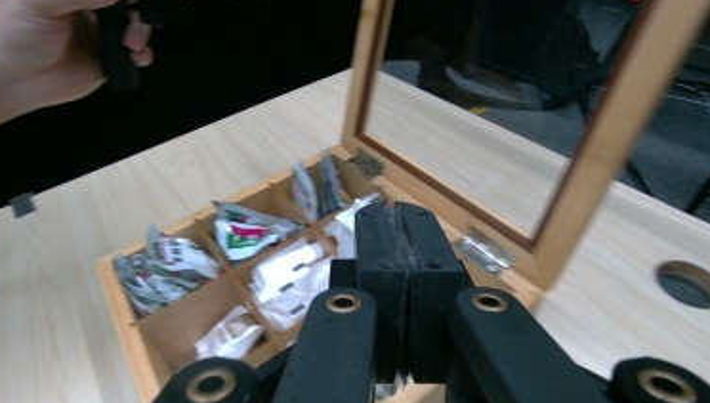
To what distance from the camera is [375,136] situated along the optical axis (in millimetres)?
373

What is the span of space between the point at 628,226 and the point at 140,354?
16.76 inches

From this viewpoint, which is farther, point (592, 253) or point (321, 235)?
point (592, 253)

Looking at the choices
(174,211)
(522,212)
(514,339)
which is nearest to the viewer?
(514,339)

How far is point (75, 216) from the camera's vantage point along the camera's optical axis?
1.550 ft

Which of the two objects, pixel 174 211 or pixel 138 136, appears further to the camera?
pixel 138 136

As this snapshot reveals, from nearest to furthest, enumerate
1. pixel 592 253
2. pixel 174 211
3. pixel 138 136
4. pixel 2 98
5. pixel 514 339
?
1. pixel 514 339
2. pixel 2 98
3. pixel 592 253
4. pixel 174 211
5. pixel 138 136

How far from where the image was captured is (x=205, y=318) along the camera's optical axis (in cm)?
29.9

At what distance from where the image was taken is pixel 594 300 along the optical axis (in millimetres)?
337

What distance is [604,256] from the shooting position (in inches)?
14.55

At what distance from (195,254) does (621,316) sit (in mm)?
337

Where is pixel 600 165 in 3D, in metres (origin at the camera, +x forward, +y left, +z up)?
(0.223, -0.132, 0.020)

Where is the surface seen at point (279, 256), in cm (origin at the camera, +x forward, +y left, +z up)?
(31.1, 5.6, -4.2)

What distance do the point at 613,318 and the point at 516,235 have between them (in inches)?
5.12

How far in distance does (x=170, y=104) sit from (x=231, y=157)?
575 millimetres

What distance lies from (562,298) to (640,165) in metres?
1.367

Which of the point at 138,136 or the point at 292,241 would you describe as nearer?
the point at 292,241

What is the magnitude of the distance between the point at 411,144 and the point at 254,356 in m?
0.198

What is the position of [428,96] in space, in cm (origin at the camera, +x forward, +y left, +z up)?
(32.0, -5.7, 8.1)

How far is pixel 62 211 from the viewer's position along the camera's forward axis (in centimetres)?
48.3

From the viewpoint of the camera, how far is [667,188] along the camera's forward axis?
1.325 metres

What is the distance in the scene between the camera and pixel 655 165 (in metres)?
1.413

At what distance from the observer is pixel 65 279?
0.401 metres
